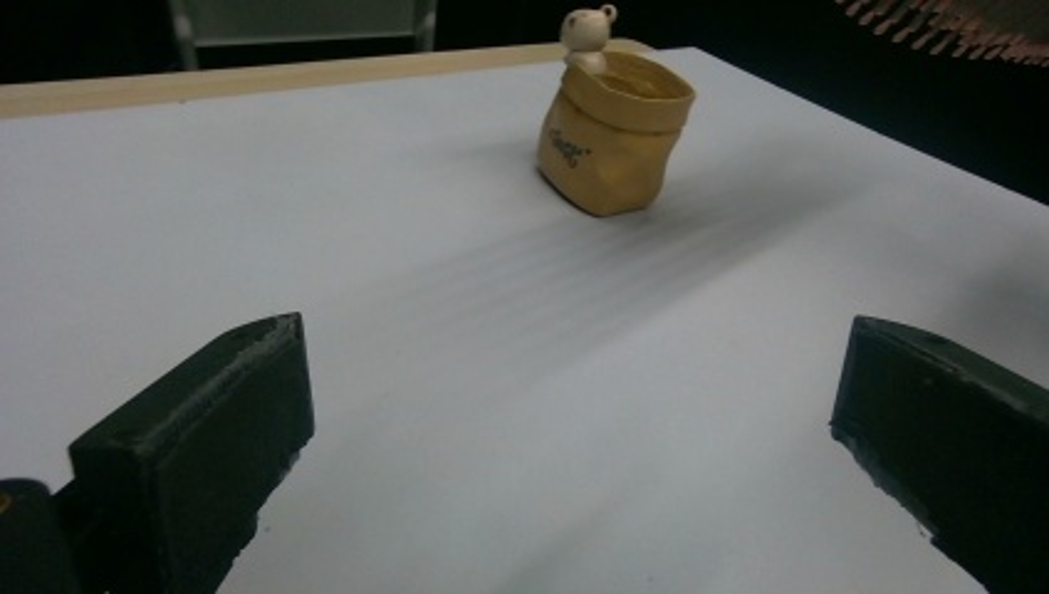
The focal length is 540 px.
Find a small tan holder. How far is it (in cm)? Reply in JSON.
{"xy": [617, 117], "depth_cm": 29.0}
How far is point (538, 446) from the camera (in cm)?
20.4
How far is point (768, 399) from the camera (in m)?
0.247
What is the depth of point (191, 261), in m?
0.240
